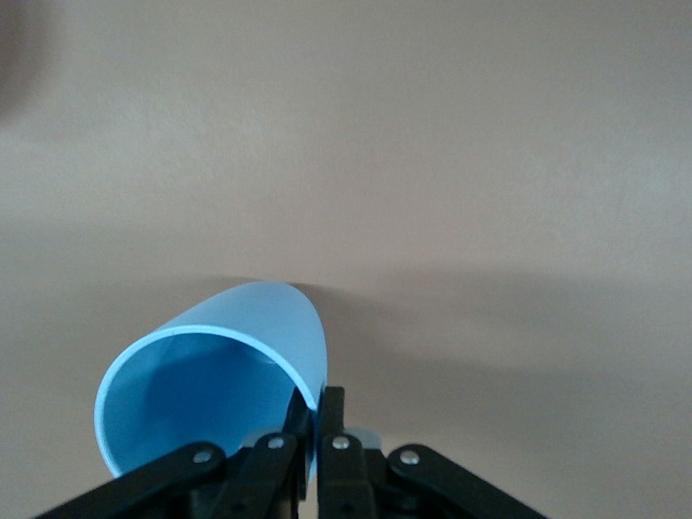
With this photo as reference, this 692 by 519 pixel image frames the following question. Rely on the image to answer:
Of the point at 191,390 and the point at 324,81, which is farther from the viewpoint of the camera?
the point at 324,81

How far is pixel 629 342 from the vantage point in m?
0.262

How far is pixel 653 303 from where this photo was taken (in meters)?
0.258

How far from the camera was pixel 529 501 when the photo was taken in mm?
278

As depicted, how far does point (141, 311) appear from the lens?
0.264 m

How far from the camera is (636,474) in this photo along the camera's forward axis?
0.274 meters

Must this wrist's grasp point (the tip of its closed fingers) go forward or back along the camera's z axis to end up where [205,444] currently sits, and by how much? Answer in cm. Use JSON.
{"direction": "back", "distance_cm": 5.0}

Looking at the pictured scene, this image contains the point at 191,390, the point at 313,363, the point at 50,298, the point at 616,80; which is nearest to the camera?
the point at 313,363

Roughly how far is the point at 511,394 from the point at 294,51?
24.9 cm

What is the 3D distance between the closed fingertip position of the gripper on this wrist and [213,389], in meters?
0.075

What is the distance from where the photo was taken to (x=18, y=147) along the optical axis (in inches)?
9.88

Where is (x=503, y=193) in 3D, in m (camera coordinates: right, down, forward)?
(0.093, -0.041, 0.250)

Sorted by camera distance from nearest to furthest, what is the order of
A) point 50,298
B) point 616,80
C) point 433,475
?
point 433,475 < point 616,80 < point 50,298

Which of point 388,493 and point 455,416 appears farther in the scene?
point 455,416

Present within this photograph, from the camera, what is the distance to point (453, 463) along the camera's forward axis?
10.7 cm

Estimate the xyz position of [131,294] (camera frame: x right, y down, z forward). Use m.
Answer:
(-0.137, 0.021, 0.262)

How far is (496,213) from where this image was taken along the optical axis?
252 millimetres

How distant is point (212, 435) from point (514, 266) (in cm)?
19.2

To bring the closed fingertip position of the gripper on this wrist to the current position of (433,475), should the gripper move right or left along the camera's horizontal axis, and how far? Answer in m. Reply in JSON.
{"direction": "right", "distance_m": 0.031}

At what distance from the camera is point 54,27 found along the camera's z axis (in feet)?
0.791

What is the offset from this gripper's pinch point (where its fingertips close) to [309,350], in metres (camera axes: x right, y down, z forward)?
(-0.004, -0.025, 0.000)

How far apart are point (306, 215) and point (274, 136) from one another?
0.165 feet

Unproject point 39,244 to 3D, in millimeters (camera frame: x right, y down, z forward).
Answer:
(-193, -10, 259)

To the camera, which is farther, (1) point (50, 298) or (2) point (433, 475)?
(1) point (50, 298)

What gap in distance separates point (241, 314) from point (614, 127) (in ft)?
0.776

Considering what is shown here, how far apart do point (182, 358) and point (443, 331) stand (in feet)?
0.502
